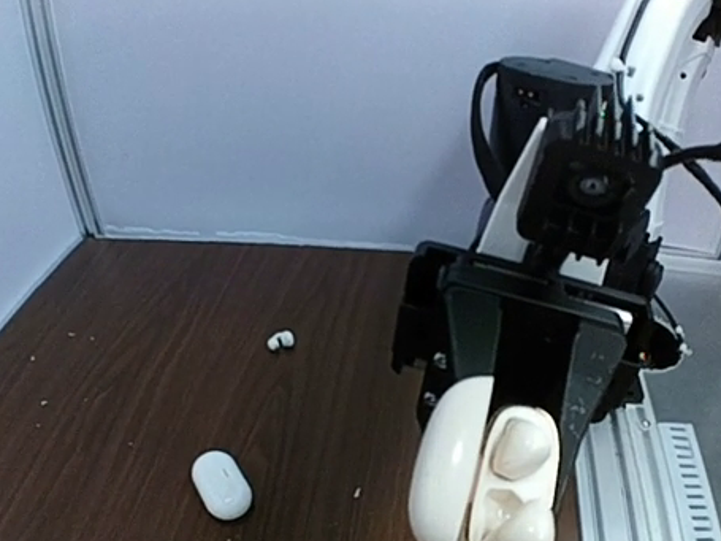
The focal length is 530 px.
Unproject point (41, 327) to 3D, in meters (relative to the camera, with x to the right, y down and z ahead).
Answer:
(-0.416, 0.065, 0.610)

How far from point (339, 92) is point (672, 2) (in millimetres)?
441

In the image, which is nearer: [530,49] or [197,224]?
[530,49]

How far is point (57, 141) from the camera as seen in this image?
0.749 m

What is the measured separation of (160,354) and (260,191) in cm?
30.2

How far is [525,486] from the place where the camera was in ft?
0.433

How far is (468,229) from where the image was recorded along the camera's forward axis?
738mm

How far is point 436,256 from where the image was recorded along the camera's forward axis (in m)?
0.208

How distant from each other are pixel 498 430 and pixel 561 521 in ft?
0.983

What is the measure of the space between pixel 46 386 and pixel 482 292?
53.7 cm

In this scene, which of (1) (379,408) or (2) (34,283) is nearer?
(1) (379,408)

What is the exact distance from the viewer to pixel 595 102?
138 mm

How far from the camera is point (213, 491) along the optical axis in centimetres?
39.2

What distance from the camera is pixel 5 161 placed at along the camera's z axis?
64.2cm

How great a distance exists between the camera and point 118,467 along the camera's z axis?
1.431 ft

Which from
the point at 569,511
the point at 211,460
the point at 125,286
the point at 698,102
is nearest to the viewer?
the point at 569,511

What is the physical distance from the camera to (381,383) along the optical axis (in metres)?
0.513

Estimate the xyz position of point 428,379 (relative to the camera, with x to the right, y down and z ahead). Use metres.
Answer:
(0.027, 0.043, 0.206)

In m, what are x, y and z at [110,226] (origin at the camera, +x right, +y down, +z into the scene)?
(-0.431, -0.082, 0.852)

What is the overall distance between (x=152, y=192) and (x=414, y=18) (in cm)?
47.5

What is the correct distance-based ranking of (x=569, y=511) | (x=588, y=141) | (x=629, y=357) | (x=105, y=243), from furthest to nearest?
(x=105, y=243), (x=569, y=511), (x=629, y=357), (x=588, y=141)

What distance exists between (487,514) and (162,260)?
0.673 metres
